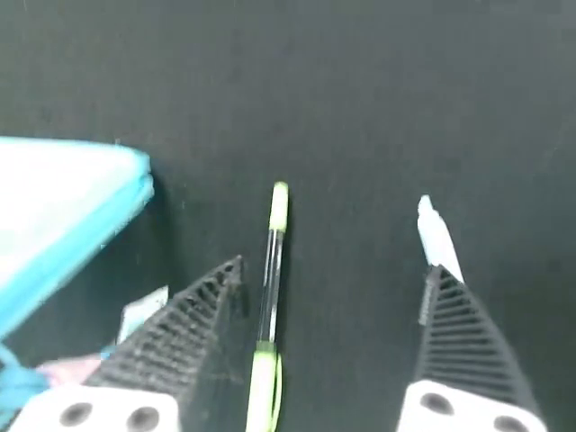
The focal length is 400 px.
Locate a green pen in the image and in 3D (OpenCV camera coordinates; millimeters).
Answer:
(271,271), at (-14, 32, 235)

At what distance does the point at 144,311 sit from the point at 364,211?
14.3cm

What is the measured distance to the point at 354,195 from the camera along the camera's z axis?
258mm

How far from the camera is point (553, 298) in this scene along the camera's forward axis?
0.750 feet

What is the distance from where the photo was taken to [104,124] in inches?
11.10

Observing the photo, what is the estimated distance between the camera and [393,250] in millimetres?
242

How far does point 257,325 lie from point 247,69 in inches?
7.22

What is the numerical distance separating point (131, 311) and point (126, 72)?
176 millimetres

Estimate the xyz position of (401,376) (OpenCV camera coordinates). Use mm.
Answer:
(57, 85, 215)

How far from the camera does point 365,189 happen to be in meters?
0.259

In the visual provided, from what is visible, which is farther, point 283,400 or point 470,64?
point 470,64

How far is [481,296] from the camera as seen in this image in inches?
9.06

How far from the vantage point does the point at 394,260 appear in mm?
240

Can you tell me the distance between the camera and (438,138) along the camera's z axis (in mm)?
273

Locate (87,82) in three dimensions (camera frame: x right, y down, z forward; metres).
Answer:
(-0.151, -0.097, 0.297)

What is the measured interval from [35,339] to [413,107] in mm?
277
